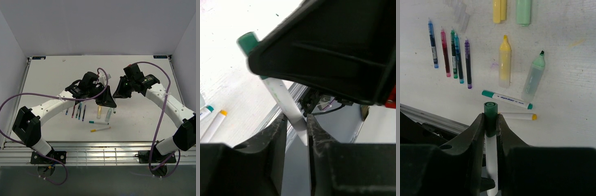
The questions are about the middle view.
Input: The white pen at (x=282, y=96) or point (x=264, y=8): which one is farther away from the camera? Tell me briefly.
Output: Point (x=264, y=8), by depth.
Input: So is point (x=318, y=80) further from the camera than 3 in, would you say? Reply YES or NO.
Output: YES
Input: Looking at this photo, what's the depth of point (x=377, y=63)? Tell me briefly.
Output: The camera is 3.0 in from point (x=377, y=63).
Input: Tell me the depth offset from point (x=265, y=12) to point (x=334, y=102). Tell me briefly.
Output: Roughly 11.4 in farther from the camera.
